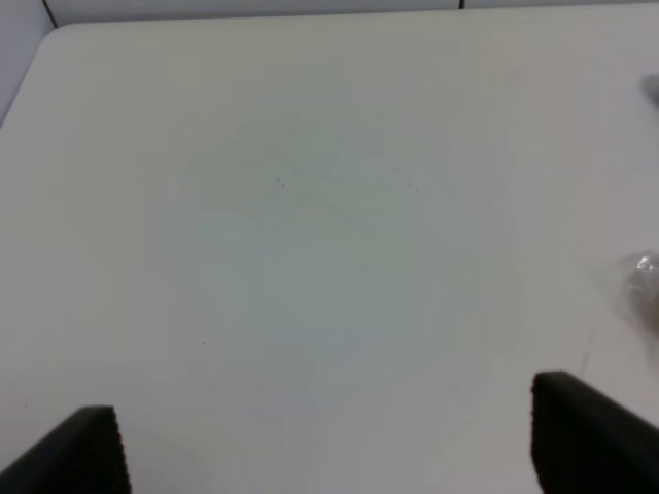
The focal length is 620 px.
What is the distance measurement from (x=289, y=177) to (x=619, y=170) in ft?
0.764

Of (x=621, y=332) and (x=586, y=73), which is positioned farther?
(x=586, y=73)

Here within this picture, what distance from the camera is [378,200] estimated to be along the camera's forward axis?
1.425ft

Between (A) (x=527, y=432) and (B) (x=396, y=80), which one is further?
(B) (x=396, y=80)

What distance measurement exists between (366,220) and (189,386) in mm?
158

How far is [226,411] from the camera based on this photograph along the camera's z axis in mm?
338

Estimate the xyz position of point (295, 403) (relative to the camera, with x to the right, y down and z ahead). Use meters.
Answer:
(-0.018, 0.087, 0.341)

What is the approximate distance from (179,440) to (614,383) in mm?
235

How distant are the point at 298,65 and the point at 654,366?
35.2cm

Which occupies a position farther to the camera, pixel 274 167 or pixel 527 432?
pixel 274 167

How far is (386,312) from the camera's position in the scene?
0.377m

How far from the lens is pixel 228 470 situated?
1.045ft

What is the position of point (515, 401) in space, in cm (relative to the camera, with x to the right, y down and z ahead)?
(10.1, 8.5, 33.9)

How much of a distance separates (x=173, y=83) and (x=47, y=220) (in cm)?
16.0

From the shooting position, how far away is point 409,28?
564 mm

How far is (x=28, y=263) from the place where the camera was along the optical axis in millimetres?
400

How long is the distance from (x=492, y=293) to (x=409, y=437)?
10.6 centimetres

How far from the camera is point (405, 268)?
1.300 ft

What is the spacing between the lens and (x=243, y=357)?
359 mm

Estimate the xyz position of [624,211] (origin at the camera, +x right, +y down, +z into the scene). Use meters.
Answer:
(0.198, -0.021, 0.422)

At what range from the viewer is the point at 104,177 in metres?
0.449
